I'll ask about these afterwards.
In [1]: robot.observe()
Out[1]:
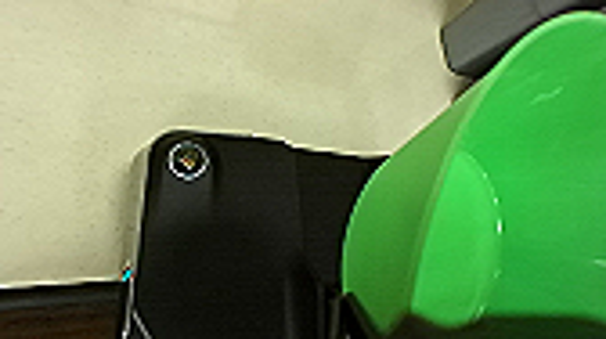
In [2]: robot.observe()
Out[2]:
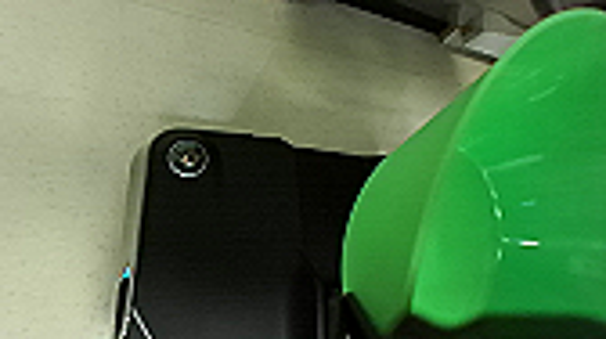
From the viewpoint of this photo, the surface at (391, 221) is 0.12 m away.
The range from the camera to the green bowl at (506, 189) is 0.18 m.
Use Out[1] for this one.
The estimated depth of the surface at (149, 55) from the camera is 0.79 m.
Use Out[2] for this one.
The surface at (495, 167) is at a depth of 0.18 m.
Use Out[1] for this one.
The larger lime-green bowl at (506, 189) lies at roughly 0.18 m from the camera.
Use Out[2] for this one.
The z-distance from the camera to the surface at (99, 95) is 0.72 m.
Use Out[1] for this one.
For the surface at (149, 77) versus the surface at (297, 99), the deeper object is the surface at (297, 99).
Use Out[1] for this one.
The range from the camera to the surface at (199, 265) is 0.43 m.
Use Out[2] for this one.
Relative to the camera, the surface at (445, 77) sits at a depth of 1.21 m.
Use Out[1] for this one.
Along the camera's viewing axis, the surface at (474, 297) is 0.20 m out.
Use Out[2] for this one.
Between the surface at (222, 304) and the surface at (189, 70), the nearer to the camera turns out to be the surface at (222, 304).
